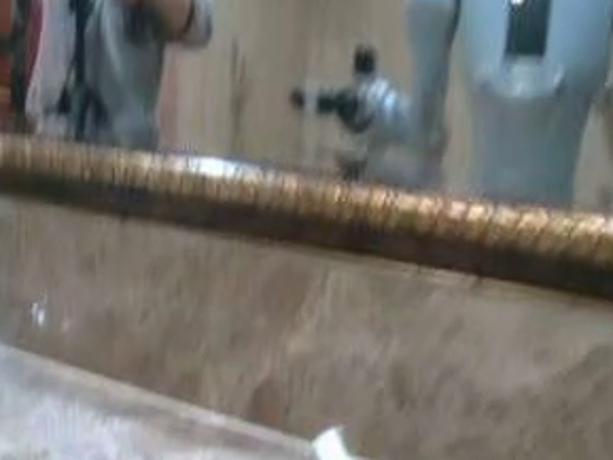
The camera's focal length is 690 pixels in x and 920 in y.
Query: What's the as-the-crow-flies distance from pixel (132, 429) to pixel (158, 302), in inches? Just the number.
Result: 3.9
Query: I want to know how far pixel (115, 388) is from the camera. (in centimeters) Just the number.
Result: 68.1
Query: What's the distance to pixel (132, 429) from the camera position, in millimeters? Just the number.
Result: 607
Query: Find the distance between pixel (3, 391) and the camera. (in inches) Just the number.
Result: 26.0
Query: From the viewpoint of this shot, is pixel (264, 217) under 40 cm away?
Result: no
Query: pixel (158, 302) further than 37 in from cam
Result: no
